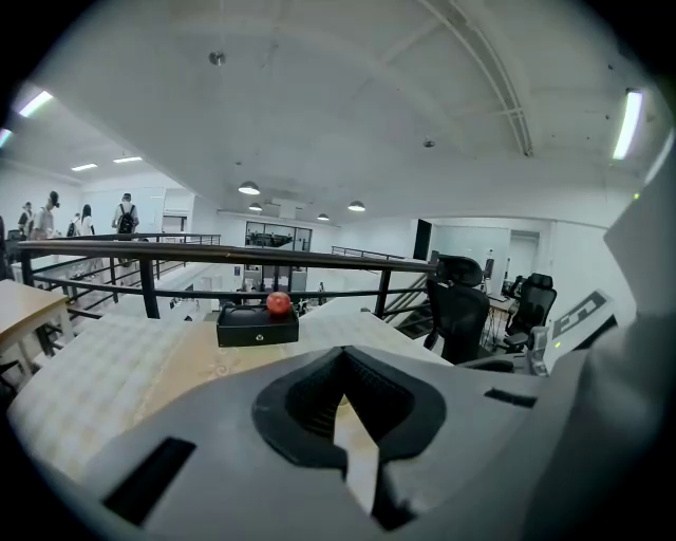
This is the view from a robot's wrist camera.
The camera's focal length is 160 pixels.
Guess how far point x=351, y=185 is from the lens. Roughly is fine.
I'd say 5.4 m.
What distance is point x=247, y=334 from the camera at? Roughly is fine.
It's roughly 0.4 m from the lens.
i need the depth for point x=312, y=151
Roughly is fine.
Approximately 3.8 m.
What depth would a depth sensor at the camera report for point x=266, y=205? Roughly is fine.
The depth is 6.3 m.
checking depth order, point x=439, y=206 or point x=419, y=160 nearer the camera?
Point x=419, y=160 is closer.
Need depth of point x=449, y=318 from the camera. Roughly is fine.
Around 0.9 m.
How far is point x=419, y=160 located from point x=439, y=206? Roughly is fine.
approx 1.4 m
